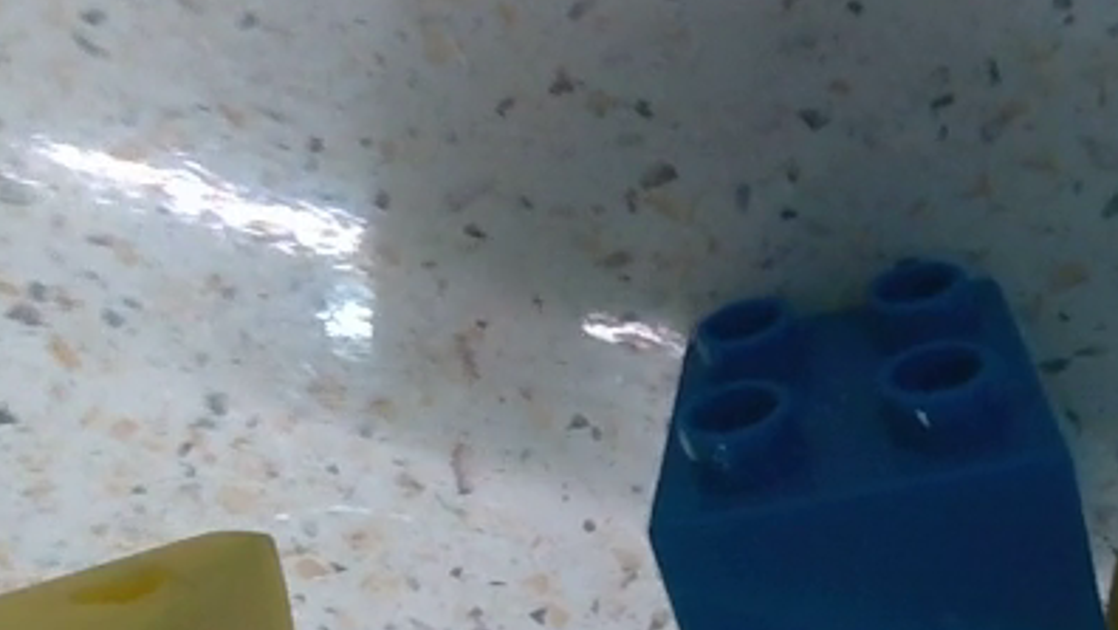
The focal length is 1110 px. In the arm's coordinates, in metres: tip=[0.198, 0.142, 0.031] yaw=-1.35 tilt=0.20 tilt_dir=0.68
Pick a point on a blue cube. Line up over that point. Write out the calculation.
Blue cube: at (873, 543)
Going straight down, the gripper lands at: (695, 586)
Gap right in the image: about 0.013 m
Gap up in the image: about 0.011 m
Image right, in the arm's axes = (cos(yaw), sin(yaw)) = (cos(-1.35), sin(-1.35)) = (0.219, -0.976)
Image up, in the arm's axes = (-sin(yaw), cos(yaw)) = (0.976, 0.219)
Move = gap right * image right + gap up * image up = 0.013 * (0.219, -0.976) + 0.011 * (0.976, 0.219) = (0.014, -0.010) m
New position = tip + move = (0.198, 0.142) + (0.014, -0.010) = (0.212, 0.132) m
Distance to move = sqrt(0.014^2 + (-0.010)^2) = 0.017 m
Already lined up (within 0.02 m)? 0.017 < 0.02, so yes
